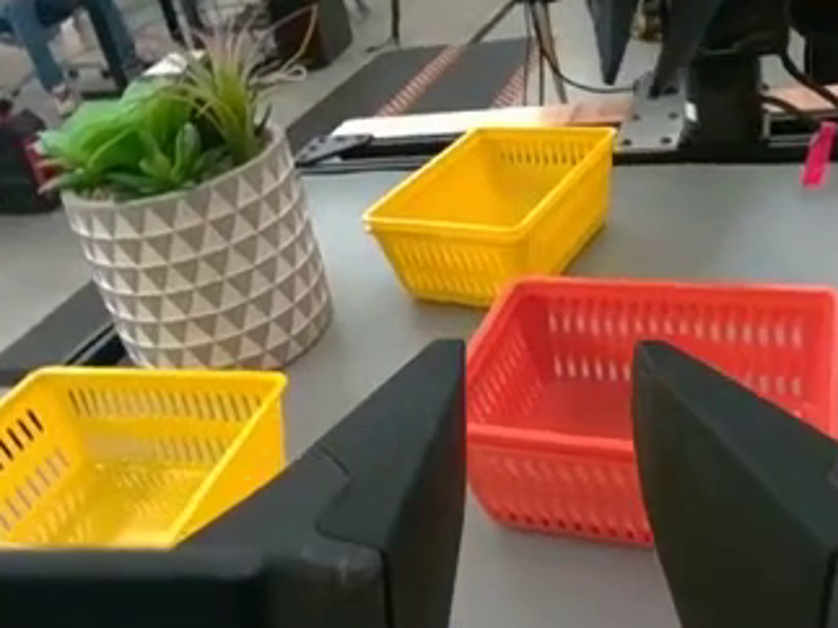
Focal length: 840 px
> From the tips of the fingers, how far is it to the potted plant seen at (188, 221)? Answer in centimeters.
It measures 37.3 centimeters.
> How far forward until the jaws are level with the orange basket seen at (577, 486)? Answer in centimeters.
16.9 centimeters ahead.
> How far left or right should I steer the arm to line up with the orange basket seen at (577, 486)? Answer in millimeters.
It's 28 millimeters to the right.
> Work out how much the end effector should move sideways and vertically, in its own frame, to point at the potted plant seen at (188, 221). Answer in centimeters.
It's 16.3 centimeters to the left and 9.3 centimeters down.
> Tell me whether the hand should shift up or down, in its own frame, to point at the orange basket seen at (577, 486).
Move the gripper down.
